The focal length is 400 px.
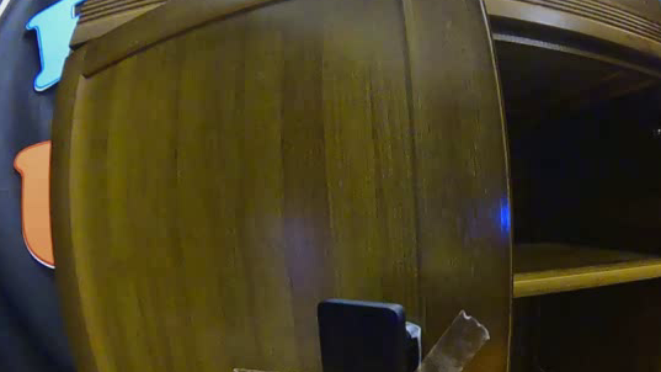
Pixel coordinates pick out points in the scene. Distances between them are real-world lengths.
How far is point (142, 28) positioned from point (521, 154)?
553 mm

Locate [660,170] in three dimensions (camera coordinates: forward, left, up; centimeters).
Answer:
(29.7, -32.6, 4.1)

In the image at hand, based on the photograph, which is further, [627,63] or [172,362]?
[627,63]

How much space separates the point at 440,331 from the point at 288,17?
16.3 centimetres

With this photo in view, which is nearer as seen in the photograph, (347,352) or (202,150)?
(347,352)

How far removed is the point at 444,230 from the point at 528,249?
0.363 m

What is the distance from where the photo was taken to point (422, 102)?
0.462 ft

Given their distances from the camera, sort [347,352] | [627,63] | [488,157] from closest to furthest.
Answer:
[347,352]
[488,157]
[627,63]

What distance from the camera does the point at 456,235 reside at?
13.1 centimetres

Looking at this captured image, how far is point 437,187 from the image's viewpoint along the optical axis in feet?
0.445

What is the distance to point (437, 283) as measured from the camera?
0.428 feet

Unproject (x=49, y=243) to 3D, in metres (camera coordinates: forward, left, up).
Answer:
(0.629, 0.558, -0.086)

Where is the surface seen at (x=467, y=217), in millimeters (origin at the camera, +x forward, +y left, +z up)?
(130, -47, -11)

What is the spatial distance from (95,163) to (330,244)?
15.4cm

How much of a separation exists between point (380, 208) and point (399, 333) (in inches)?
2.30

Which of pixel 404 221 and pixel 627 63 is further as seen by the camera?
pixel 627 63

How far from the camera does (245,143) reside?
0.556ft

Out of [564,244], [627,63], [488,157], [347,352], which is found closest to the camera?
[347,352]

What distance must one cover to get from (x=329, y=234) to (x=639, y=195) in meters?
0.375

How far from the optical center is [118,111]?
0.200 meters

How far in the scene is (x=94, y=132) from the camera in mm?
205

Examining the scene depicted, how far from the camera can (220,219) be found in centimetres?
17.1

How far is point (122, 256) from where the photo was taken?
192 millimetres
